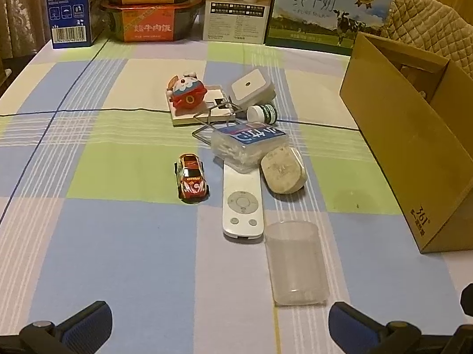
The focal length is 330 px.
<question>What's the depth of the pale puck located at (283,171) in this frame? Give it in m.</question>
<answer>0.351 meters.</answer>
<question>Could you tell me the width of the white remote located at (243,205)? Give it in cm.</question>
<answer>3.9 centimeters</answer>
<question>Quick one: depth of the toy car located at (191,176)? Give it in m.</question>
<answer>Approximately 0.347 meters.</answer>
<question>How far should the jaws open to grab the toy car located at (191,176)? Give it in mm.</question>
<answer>I'd say 29 millimeters.</answer>
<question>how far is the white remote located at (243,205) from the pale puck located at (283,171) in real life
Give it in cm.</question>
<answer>It comes to 6.1 centimeters.</answer>
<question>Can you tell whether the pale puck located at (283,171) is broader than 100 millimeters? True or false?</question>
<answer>false</answer>
